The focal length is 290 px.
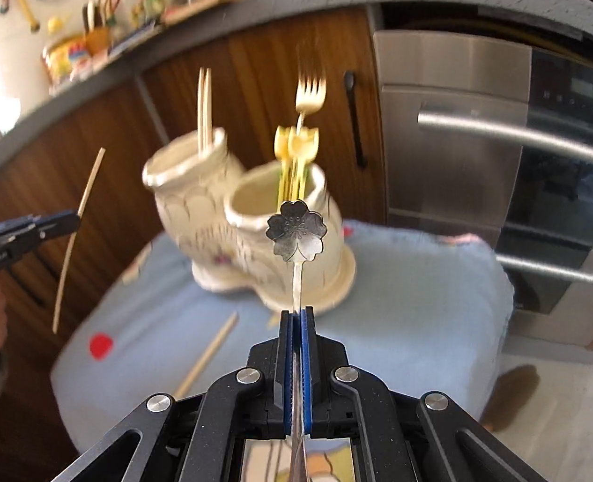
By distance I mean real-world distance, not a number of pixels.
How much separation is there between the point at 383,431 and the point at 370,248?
0.254 meters

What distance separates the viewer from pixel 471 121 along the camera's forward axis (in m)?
0.269

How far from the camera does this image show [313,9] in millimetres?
262

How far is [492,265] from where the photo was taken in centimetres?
25.5

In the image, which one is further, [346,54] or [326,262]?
[346,54]

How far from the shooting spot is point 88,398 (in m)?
0.232

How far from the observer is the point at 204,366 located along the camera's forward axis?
24.7 centimetres

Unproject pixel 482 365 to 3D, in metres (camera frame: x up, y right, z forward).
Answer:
(-0.103, 0.155, 0.188)

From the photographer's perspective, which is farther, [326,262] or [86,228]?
[86,228]

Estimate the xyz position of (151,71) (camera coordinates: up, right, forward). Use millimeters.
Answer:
(343, -292, 456)

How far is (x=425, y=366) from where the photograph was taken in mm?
202

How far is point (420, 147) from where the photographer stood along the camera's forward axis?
1.196ft

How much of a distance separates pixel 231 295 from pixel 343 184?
27.6 cm

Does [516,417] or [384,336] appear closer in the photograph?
[384,336]

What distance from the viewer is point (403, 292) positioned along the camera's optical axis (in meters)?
0.257

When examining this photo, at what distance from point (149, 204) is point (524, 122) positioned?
2.301 ft

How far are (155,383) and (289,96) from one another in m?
0.415

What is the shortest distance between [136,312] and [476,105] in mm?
497

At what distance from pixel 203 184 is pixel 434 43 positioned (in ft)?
1.002

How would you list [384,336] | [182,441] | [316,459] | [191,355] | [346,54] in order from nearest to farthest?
[182,441]
[316,459]
[384,336]
[191,355]
[346,54]

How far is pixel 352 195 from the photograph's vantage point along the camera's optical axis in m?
0.482

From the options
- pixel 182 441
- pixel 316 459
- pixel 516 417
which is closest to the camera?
pixel 182 441

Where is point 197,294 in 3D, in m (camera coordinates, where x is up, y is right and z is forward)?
(-0.061, -0.113, 0.314)
